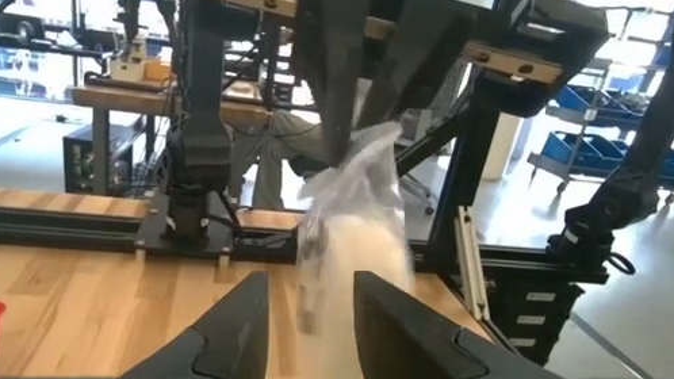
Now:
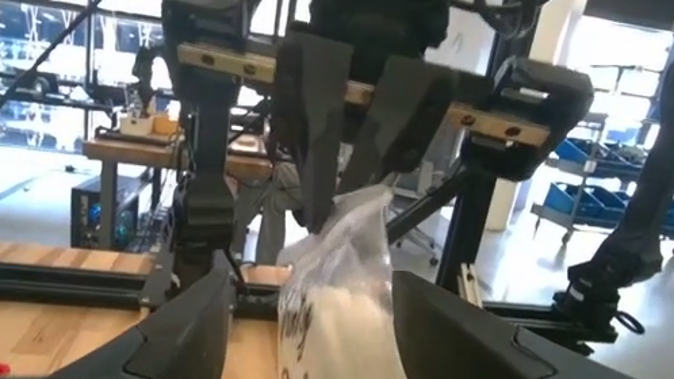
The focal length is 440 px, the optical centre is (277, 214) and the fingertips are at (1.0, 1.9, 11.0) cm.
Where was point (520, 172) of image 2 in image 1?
[529, 108]
